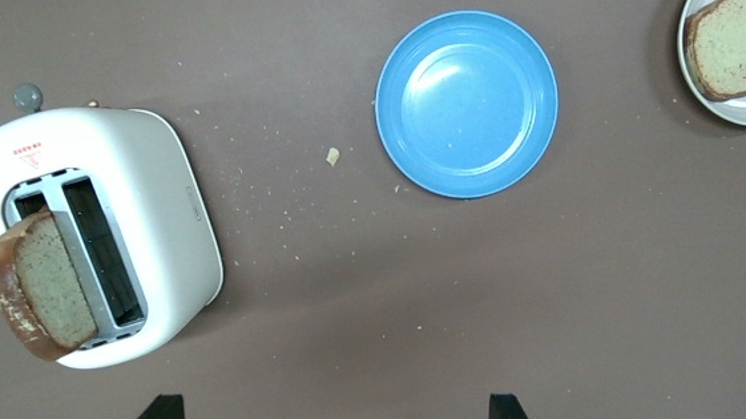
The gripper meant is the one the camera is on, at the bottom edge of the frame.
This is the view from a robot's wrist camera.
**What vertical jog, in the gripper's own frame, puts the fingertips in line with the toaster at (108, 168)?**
74 millimetres up.

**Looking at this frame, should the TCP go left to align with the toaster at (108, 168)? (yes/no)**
Yes.

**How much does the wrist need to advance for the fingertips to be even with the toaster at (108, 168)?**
260 millimetres.

